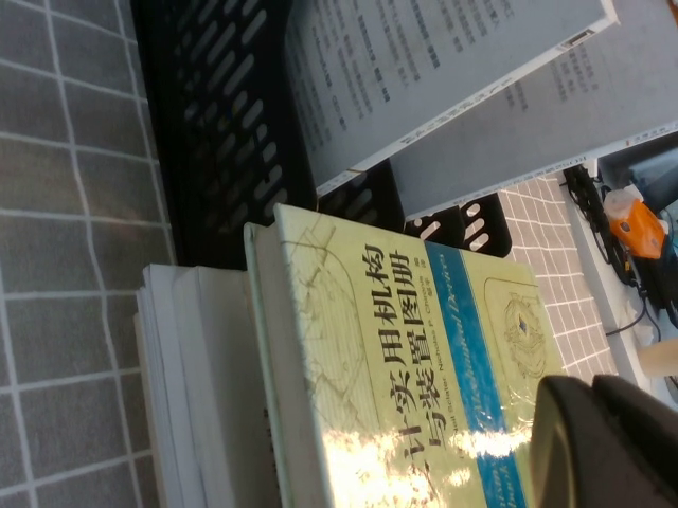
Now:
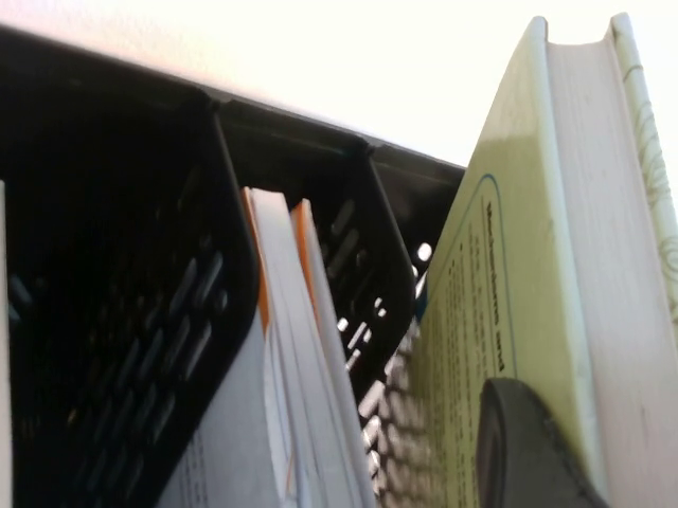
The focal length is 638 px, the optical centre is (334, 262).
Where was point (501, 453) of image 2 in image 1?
on the gripper
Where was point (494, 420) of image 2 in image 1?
on the gripper
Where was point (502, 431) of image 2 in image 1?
on the gripper
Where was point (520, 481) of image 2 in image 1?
on the gripper
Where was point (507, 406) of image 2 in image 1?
on the gripper
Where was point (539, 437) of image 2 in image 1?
on the gripper
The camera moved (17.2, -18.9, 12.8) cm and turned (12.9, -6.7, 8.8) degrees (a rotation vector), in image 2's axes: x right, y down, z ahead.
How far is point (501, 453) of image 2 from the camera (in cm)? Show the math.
In image 1: it moves with the camera, so can't triangulate
Estimated depth ≈ 8.4 cm
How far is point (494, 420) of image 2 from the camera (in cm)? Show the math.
In image 1: it moves with the camera, so can't triangulate
Estimated depth ≈ 9.6 cm
